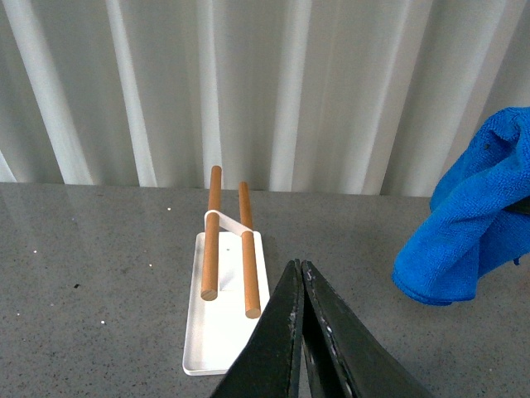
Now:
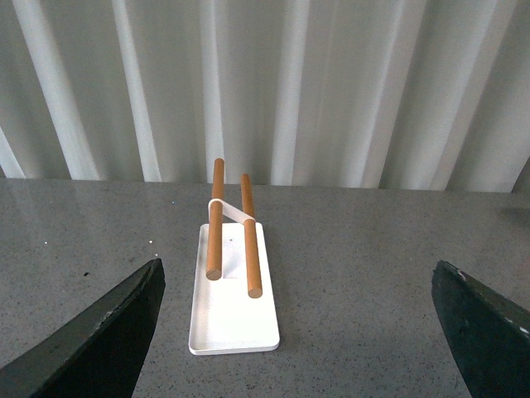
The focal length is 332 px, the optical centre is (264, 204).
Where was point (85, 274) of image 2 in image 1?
[76, 285]
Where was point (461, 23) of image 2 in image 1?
[467, 27]
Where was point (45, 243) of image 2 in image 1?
[35, 252]
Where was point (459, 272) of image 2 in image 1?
on the gripper
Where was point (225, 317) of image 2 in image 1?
[221, 334]
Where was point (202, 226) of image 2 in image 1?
[198, 235]
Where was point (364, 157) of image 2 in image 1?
[366, 163]
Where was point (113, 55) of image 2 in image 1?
[107, 57]
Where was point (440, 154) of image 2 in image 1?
[444, 161]
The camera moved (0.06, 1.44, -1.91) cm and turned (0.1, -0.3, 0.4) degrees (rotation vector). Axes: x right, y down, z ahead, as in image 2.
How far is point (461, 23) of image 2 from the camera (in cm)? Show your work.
Same point in image 1: (467, 27)
Lens distortion: small
Without the rotation = (467, 27) rotated by (-0.1, 0.3, -0.4) degrees = (468, 26)
Parallax in x = 468 - 461 = 7 px, too small to triangulate
Depth: about 56.3 cm
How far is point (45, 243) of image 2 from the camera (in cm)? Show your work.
Same point in image 1: (35, 252)
Lens distortion: small
Without the rotation = (35, 252) rotated by (-0.1, 0.3, -0.4) degrees = (38, 254)
Parallax in y = 254 - 243 = 11 px
Pixels from centre = 254 - 204 = 50 px
Depth = (focal length * move down - pixels from centre * move ahead) / parallax = (332 * 1.44 - 50 * (-1.91)) / 11 = (478.08 - (-95.5)) / 11 = 573.58 / 11 = 52.1 cm
